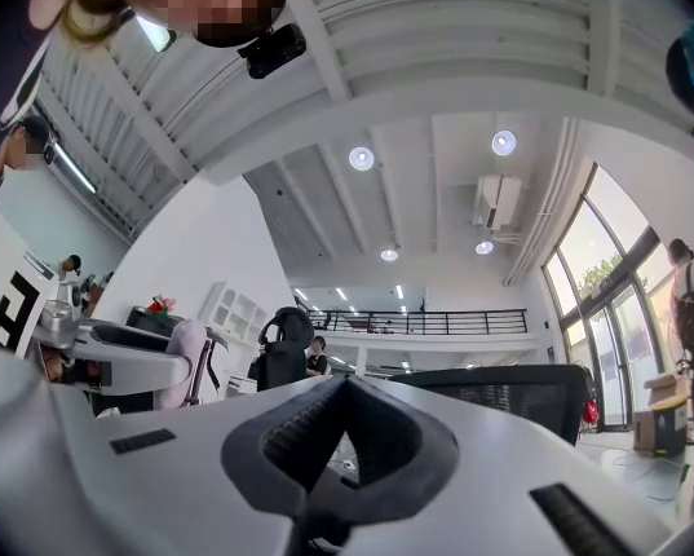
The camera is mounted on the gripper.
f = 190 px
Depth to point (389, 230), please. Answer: 5.85m
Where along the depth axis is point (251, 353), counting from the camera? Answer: 2.83m
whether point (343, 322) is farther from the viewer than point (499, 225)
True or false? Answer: true
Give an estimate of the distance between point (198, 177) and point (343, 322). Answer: 5.88m
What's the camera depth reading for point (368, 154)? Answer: 3.38m
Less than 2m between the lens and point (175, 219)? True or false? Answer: true
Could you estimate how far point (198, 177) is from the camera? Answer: 1.43m
